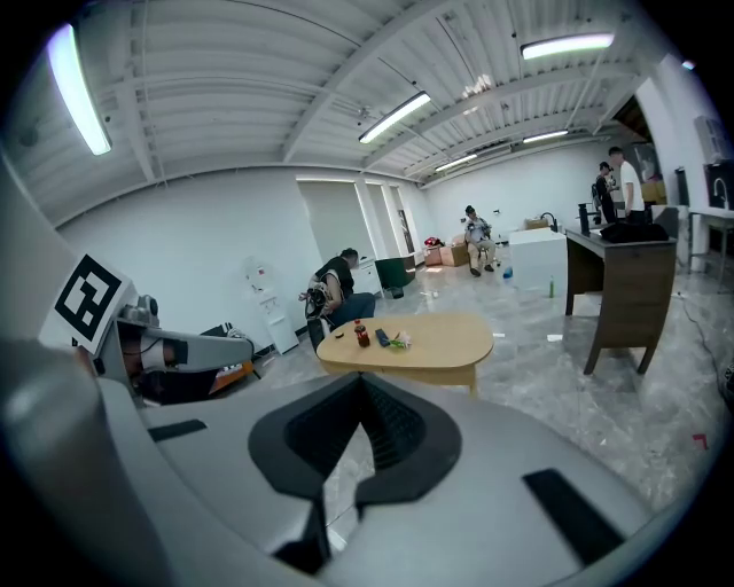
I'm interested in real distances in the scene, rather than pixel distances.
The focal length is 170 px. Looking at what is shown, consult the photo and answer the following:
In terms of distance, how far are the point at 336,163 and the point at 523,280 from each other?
3.671 metres

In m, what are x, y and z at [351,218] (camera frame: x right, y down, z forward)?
(-0.263, -1.511, 3.554)

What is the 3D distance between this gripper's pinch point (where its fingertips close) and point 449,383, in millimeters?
733

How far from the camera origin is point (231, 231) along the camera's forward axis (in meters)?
1.954

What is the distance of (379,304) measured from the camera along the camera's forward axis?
2.892 metres

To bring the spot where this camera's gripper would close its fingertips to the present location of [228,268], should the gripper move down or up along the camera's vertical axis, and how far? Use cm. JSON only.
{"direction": "up", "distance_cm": 31.8}

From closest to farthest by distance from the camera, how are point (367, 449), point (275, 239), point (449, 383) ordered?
point (449, 383) → point (367, 449) → point (275, 239)

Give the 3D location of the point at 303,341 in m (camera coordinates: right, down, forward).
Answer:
(-0.863, 0.745, 2.351)

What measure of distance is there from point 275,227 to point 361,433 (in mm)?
2693

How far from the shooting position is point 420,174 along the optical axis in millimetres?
4731

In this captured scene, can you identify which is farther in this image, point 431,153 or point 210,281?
point 431,153

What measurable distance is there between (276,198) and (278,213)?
0.844 feet

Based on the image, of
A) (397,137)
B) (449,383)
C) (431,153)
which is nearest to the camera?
(449,383)

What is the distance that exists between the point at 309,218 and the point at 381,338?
8.825 ft

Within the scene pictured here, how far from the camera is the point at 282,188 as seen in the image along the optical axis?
2.441 m

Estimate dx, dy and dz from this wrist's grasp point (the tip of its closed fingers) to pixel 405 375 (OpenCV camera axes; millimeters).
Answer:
(192, 332, 608)

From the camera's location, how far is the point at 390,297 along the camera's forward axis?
3.074 m

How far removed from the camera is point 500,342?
3.715ft

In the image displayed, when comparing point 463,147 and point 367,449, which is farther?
point 463,147

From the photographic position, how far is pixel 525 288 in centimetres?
171.1

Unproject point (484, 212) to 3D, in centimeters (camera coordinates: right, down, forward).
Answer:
(355.7, -225.2, 427.4)

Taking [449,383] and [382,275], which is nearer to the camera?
[449,383]

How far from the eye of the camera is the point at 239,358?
0.143 meters

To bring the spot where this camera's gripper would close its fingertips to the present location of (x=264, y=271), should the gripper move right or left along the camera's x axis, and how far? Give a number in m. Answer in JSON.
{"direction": "left", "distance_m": 1.279}

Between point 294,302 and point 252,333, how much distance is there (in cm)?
74.9

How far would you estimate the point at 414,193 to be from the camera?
497.5cm

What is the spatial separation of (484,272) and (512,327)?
1900 mm
